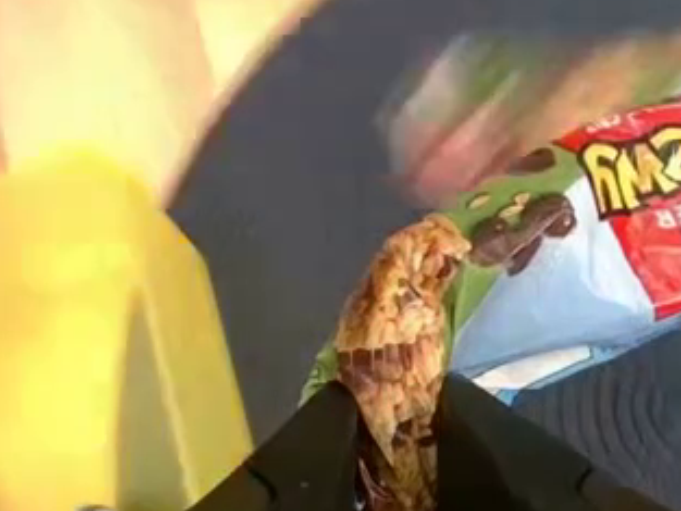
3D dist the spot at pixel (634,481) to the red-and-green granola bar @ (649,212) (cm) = 12.4
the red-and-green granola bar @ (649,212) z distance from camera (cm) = 10.9
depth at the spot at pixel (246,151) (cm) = 25.5
